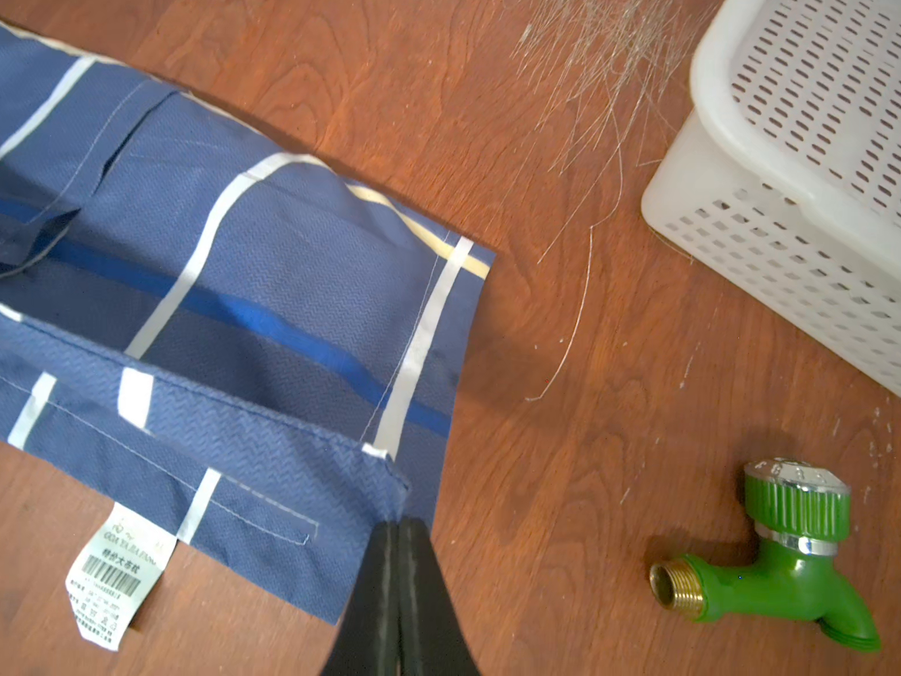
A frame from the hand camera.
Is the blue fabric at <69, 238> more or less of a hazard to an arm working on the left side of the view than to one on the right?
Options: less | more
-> more
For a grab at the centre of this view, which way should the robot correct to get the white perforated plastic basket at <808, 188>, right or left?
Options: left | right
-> right
